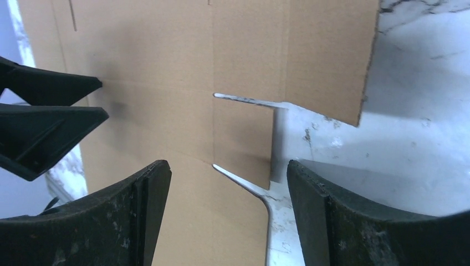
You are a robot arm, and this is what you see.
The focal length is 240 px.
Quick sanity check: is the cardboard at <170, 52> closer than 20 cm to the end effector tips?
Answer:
Yes.
